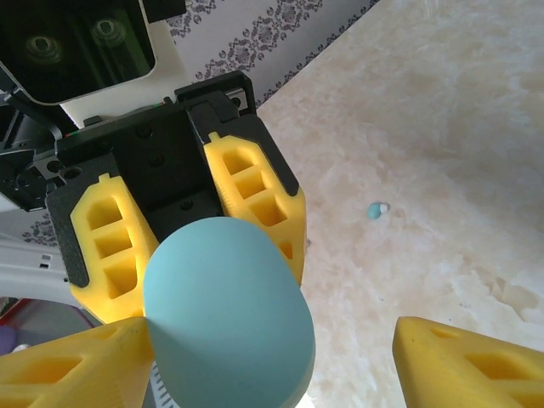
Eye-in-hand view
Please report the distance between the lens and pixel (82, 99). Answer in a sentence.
Measured from the camera, pixel (82, 99) is 13.3cm away.
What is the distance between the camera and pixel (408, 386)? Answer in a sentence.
From the lens, pixel (408, 386) is about 8.5cm away.
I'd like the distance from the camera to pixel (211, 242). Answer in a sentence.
The depth at pixel (211, 242) is 9.7cm.
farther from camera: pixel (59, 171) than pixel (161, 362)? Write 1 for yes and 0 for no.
1
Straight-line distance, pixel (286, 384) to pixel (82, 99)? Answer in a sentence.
The Euclidean distance from pixel (286, 384) to pixel (82, 99) measures 12.9cm.
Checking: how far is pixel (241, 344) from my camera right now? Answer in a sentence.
The camera is separated from pixel (241, 344) by 8.2cm.
